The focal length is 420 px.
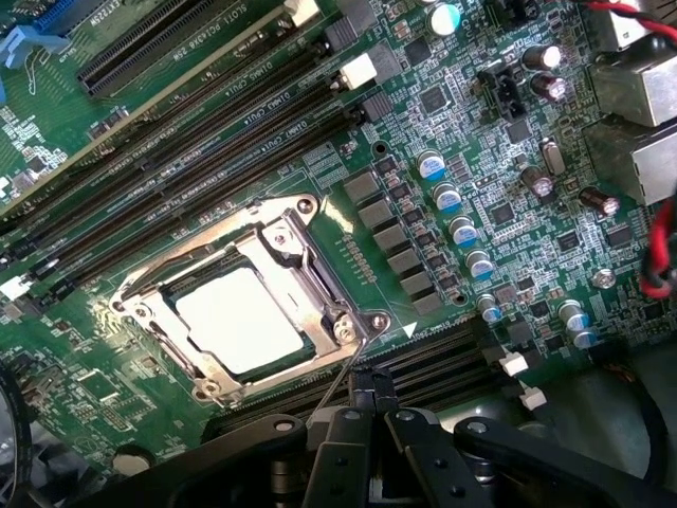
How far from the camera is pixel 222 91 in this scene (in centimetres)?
12.9

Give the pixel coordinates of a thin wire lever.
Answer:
[344,370]

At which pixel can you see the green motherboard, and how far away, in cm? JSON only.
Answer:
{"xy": [508, 222], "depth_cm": 14.3}

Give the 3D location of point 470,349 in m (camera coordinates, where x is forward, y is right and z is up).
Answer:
(0.166, 0.053, -0.036)

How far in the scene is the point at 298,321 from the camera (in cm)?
15.9

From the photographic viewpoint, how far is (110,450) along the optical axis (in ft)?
0.726

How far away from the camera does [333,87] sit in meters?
0.119

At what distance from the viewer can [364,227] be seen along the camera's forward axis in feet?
0.485

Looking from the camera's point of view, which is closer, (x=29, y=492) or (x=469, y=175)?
(x=469, y=175)

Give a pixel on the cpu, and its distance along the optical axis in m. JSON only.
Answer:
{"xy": [241, 321], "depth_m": 0.162}

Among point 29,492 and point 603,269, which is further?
point 29,492

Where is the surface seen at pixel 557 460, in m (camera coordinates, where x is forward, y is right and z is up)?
(0.084, 0.045, -0.041)

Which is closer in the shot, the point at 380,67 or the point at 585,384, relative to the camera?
the point at 380,67

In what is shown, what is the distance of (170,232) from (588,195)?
0.144 m

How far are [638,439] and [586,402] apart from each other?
0.021 metres

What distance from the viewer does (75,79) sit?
0.434 ft

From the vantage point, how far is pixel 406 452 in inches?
3.42

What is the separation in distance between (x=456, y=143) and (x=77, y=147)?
0.421 ft

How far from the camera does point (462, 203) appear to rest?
0.141 meters

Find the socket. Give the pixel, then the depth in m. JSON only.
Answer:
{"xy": [160, 307], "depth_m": 0.163}

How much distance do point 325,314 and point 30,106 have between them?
0.124 meters
